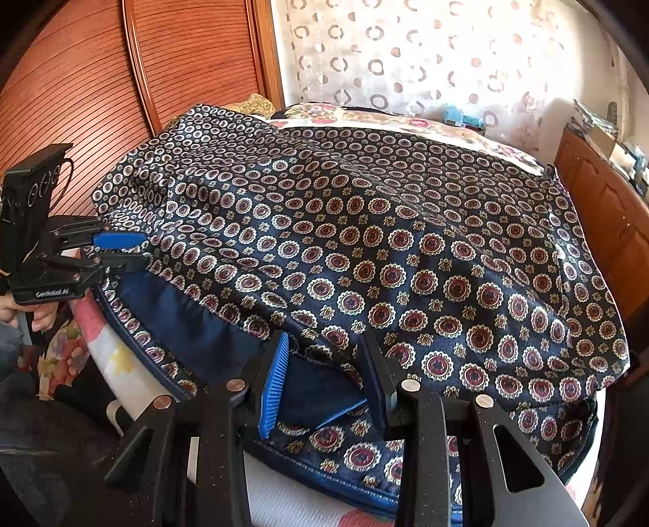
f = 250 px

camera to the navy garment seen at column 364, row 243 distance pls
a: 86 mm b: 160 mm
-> b
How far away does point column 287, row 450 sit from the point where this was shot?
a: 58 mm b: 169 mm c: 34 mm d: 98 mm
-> d
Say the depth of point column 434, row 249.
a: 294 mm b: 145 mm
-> b
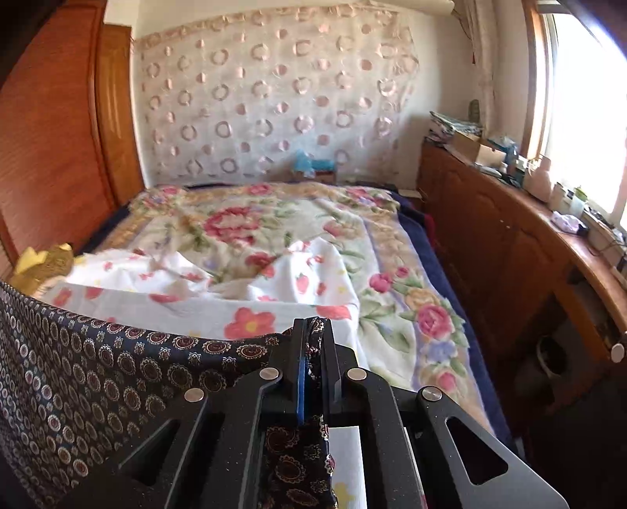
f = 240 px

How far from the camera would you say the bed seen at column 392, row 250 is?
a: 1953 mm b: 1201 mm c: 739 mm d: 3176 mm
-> c
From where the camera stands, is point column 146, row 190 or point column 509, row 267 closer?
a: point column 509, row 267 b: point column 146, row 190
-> a
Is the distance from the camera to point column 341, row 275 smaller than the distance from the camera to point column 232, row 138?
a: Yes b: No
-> a
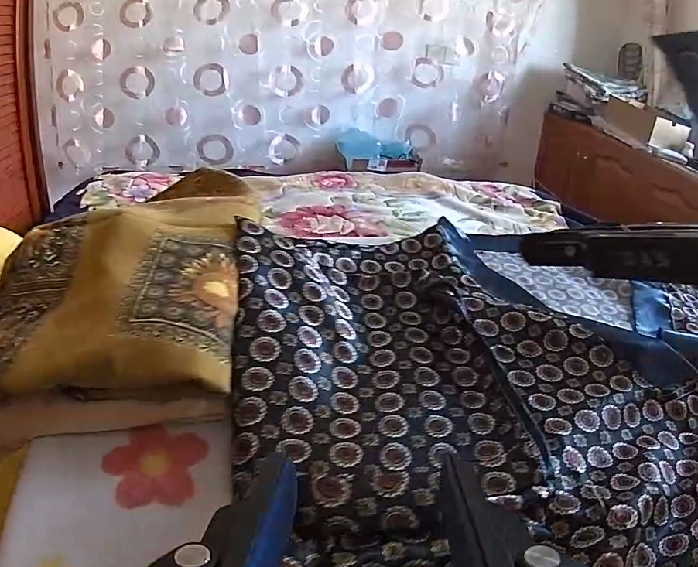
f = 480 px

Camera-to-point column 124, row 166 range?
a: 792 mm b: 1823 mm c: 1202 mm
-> b
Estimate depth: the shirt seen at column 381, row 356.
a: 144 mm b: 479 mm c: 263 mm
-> c
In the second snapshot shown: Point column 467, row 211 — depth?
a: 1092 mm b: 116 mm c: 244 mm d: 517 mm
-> a
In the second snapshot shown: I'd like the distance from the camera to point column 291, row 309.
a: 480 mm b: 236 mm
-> b
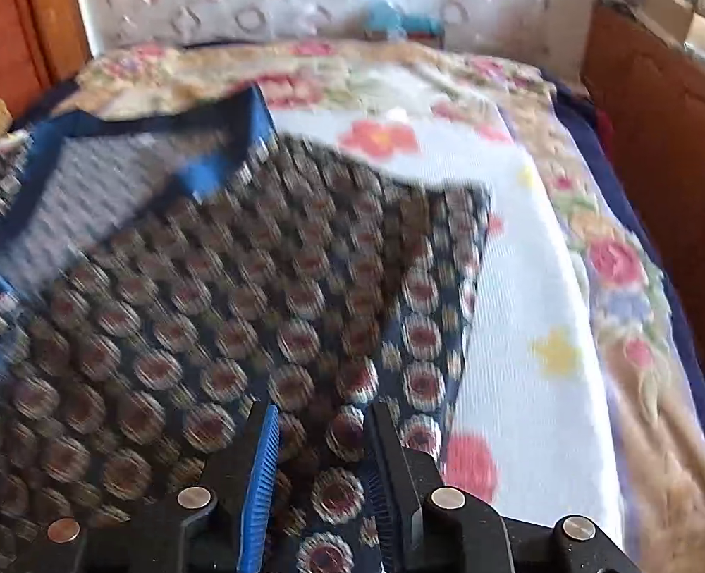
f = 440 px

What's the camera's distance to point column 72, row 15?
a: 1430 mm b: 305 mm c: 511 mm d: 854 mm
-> a
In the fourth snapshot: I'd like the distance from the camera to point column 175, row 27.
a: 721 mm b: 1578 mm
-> b
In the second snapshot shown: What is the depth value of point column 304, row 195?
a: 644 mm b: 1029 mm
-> b
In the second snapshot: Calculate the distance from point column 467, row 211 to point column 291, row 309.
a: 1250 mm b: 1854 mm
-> a
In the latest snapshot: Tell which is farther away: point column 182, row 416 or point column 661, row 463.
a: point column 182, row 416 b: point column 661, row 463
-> b
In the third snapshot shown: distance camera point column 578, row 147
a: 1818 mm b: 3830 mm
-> a
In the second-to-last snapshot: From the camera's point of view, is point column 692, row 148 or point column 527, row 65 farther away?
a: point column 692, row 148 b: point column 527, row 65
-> b
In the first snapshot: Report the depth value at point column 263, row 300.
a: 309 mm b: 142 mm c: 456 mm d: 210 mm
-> b
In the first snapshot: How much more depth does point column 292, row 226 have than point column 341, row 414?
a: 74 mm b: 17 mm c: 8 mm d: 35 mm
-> a
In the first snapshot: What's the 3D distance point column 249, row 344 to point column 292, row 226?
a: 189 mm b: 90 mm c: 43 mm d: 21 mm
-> b
